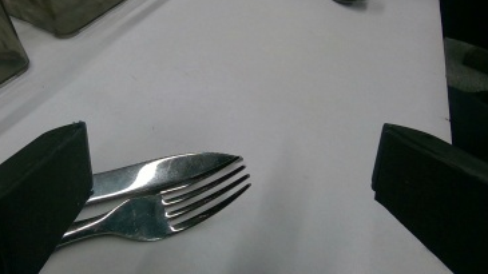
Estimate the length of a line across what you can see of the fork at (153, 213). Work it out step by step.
Physical size: about 2.1 cm
Endpoints: (148, 195), (161, 238)
Size in the image = sqrt((161 - 148)^2 + (238 - 195)^2) = 45 px
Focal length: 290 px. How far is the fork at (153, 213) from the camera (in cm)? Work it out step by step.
Distance = focal length * physical size / size in the image = 290 * 2.1 / 45 = 13.5 cm
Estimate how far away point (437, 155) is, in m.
0.066
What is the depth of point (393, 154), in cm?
7.7
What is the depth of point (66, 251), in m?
0.124
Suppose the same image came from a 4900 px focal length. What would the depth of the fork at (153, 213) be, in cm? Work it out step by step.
Distance = focal length * physical size / size in the image = 4900 * 2.1 / 45 = 228.7 cm
